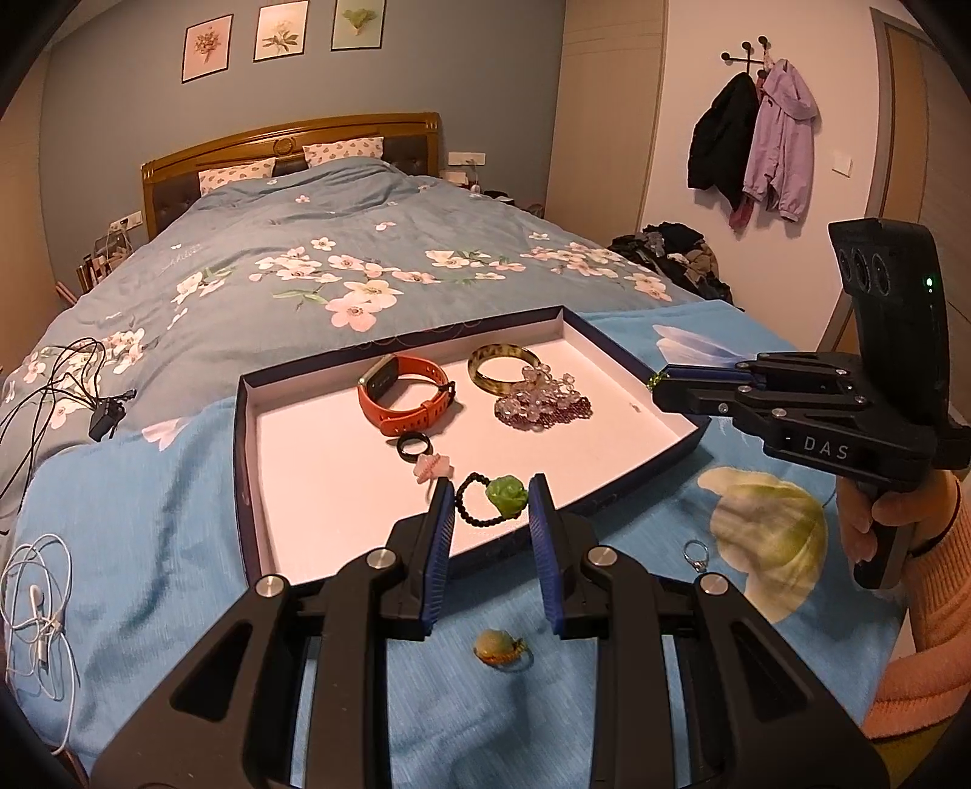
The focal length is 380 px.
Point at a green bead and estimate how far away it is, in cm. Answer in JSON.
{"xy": [507, 494], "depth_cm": 12.5}
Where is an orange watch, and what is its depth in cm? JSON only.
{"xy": [379, 379], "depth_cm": 26.3}
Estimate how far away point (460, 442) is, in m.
0.25
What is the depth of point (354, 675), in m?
0.05
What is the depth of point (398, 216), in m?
1.09
